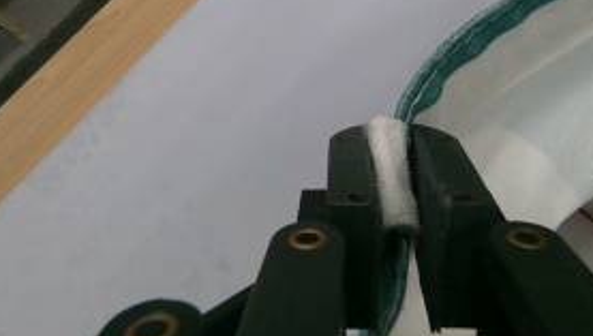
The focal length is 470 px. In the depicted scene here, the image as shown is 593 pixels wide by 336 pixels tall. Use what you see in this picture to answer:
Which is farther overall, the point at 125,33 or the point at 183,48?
the point at 125,33

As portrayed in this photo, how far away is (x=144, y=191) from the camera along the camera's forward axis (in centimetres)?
31.4

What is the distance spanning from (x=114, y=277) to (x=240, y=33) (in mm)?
182

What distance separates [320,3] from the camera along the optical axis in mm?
323

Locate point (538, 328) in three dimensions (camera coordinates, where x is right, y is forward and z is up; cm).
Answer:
(2.8, 5.2, -1.9)

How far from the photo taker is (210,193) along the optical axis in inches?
11.79

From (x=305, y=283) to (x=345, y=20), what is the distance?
27.7cm

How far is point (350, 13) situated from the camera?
31.3cm

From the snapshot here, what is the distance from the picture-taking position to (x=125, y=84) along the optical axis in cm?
34.6

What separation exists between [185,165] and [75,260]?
90mm

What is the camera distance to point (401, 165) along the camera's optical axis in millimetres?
93

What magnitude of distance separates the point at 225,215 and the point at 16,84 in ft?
4.049

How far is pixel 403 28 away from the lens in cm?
29.7

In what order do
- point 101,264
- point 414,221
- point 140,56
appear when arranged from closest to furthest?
1. point 414,221
2. point 101,264
3. point 140,56

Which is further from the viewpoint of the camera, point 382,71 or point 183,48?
point 183,48

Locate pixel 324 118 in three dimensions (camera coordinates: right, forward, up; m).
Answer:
(0.018, 0.293, 0.031)

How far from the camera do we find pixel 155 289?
29.0cm

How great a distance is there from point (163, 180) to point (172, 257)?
5.1cm

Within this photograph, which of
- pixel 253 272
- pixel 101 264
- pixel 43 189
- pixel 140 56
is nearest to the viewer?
pixel 253 272

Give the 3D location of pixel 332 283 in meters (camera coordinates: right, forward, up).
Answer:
(0.005, 0.062, -0.015)

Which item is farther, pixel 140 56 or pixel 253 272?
pixel 140 56

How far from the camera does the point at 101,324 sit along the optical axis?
0.294 metres

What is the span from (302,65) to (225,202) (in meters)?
0.103
